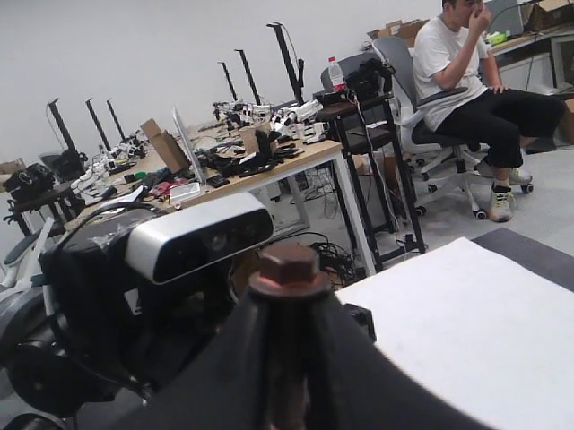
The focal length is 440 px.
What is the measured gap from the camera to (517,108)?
2.140m

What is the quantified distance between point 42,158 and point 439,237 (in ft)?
12.292

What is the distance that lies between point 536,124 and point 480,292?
71.38 inches

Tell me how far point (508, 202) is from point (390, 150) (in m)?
0.672

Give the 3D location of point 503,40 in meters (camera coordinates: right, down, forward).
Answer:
(1.565, -1.116, 3.212)

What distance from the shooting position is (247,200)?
232mm

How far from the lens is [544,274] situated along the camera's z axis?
0.635 m

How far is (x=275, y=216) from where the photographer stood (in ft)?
10.911

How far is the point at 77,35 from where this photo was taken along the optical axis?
4.073 m

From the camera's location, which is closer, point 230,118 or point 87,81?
point 230,118

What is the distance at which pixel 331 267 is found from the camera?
2028mm

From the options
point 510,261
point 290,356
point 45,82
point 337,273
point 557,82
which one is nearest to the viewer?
point 290,356

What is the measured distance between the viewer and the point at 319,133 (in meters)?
1.972

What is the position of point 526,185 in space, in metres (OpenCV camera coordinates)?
(1.297, -0.046, 2.401)

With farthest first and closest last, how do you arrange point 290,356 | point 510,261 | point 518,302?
1. point 510,261
2. point 518,302
3. point 290,356

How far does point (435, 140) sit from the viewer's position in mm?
2364

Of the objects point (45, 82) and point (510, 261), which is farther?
point (45, 82)

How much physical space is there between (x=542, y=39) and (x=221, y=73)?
8.963 ft

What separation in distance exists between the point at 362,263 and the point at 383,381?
206.8 cm

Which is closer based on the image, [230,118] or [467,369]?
[467,369]

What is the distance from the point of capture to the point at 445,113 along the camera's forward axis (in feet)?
7.301

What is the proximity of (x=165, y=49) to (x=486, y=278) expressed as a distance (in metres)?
4.113

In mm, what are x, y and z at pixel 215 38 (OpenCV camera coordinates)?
(-696, -1507, 4245)
